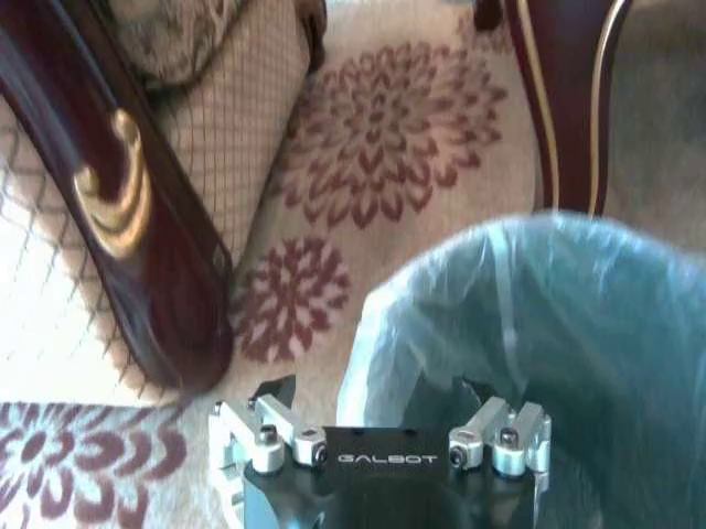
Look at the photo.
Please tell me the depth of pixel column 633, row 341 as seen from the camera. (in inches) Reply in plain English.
Relative to the camera, pixel column 633, row 341 sits at a depth of 9.9 inches.
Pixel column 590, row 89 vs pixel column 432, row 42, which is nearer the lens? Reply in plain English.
Between pixel column 432, row 42 and pixel column 590, row 89, the nearer to the camera turns out to be pixel column 590, row 89.
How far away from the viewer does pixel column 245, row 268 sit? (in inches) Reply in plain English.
Pixel column 245, row 268 lies at roughly 27.0 inches from the camera.
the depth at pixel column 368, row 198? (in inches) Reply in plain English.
Seen from the camera, pixel column 368, row 198 lies at a depth of 28.3 inches.
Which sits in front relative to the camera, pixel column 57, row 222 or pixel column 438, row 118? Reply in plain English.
Between pixel column 57, row 222 and pixel column 438, row 118, the one that comes first in depth is pixel column 57, row 222.
